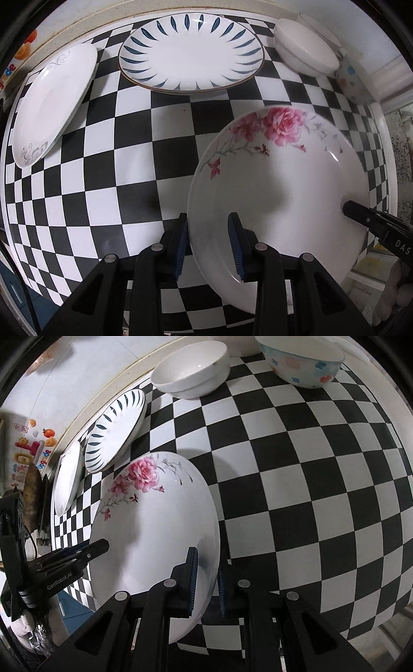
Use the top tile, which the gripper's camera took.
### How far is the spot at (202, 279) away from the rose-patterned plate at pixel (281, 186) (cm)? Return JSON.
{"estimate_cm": 13.5}

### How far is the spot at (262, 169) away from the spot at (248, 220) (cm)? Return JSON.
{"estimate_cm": 5.4}

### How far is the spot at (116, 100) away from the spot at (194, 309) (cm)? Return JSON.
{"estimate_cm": 27.4}

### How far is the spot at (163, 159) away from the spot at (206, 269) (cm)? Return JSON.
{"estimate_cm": 11.2}

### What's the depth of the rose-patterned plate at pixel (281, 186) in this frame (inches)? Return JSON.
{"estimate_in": 6.3}

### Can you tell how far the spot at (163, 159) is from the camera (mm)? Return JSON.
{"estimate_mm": 158}

